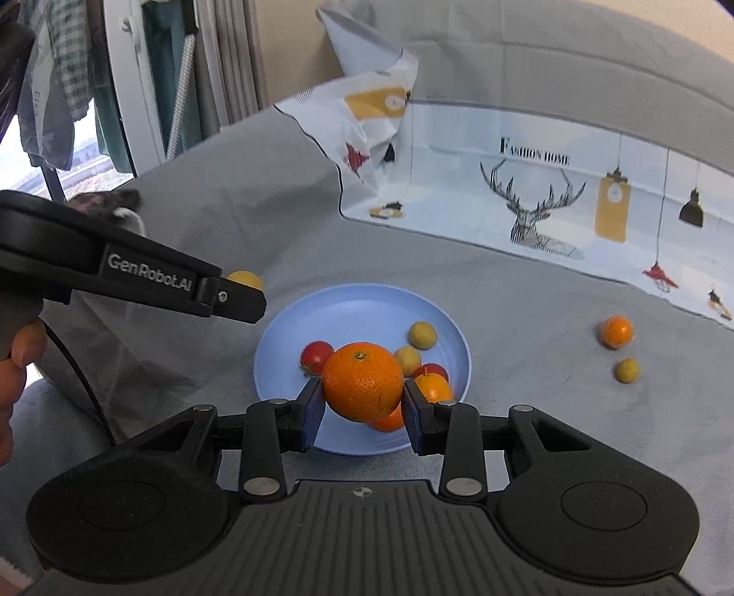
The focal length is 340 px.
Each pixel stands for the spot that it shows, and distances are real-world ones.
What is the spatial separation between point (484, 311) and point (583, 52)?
18.95 inches

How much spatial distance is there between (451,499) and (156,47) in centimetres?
110.1

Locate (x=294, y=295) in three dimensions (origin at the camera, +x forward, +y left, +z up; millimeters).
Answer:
(393, 81, 13)

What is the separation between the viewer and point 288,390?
29.5 centimetres

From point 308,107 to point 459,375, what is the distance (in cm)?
46.0

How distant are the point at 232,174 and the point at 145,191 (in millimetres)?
107

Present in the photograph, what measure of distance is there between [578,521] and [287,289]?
38.9 centimetres

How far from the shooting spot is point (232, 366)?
0.315 m

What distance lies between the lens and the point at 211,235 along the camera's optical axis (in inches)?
13.05

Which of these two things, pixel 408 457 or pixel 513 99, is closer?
pixel 408 457

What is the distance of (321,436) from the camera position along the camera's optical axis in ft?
0.849

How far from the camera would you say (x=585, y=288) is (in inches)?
15.33

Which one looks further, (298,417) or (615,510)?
(298,417)

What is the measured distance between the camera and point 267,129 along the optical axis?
0.425 meters

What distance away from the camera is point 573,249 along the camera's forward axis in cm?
45.6

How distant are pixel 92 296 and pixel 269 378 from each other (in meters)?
0.178

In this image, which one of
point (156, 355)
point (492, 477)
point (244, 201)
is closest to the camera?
point (492, 477)

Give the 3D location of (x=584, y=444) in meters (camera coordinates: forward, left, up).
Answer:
(0.066, -0.053, -0.033)

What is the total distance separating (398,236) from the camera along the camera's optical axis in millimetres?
496

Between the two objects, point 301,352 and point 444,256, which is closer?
point 301,352

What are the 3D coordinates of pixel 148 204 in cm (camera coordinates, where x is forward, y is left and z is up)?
(28.7, 21.8, 10.4)

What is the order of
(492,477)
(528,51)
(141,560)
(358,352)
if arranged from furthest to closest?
1. (528,51)
2. (492,477)
3. (358,352)
4. (141,560)

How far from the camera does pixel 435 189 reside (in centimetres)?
59.2
